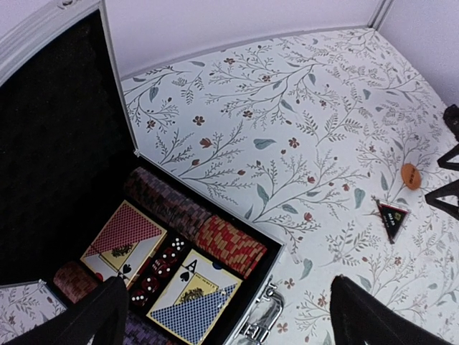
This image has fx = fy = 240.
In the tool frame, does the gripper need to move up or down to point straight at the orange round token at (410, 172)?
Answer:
Shift down.
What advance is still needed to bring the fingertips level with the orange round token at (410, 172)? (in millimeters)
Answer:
Approx. 244 mm.
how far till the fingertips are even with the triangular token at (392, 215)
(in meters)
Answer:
Roughly 0.183 m ahead of the tips.
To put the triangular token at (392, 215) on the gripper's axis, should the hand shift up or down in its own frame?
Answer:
The gripper should go down.
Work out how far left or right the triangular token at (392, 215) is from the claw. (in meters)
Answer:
Approximately 0.243 m to the right.
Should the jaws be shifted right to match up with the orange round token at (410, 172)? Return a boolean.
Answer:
true
